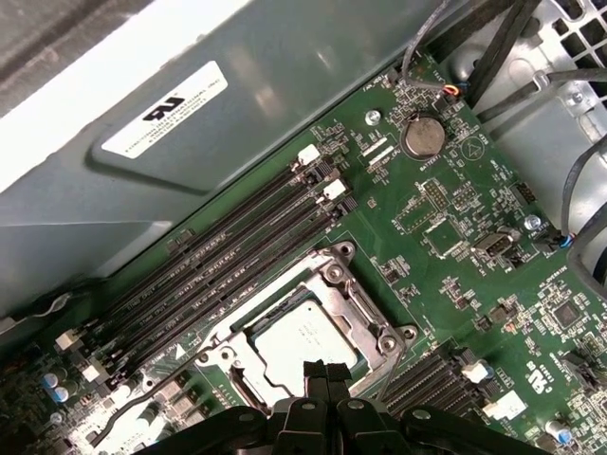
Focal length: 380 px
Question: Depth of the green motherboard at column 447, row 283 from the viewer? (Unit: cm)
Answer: Depth: 19.8 centimeters.

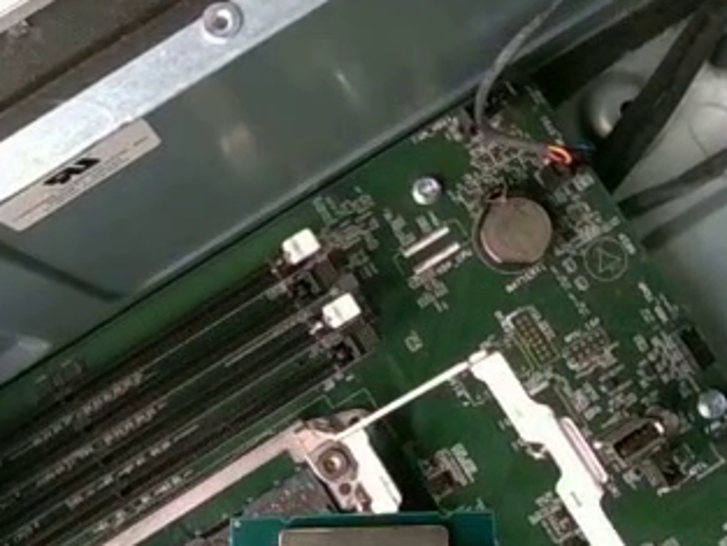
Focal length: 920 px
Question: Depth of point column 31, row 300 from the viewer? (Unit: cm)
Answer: Depth: 20.5 centimeters.

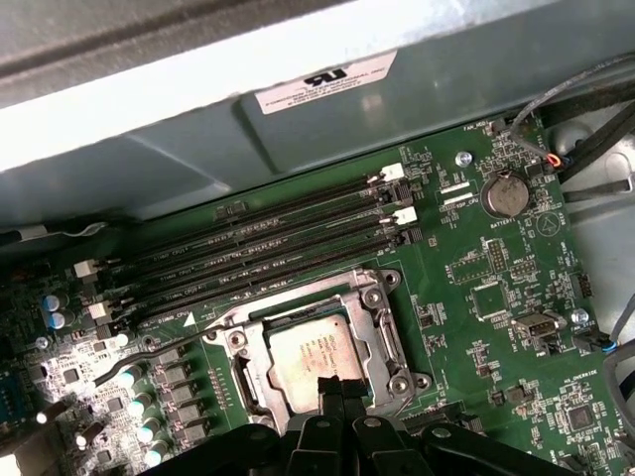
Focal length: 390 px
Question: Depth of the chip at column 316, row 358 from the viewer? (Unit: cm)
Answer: Depth: 19.0 centimeters.

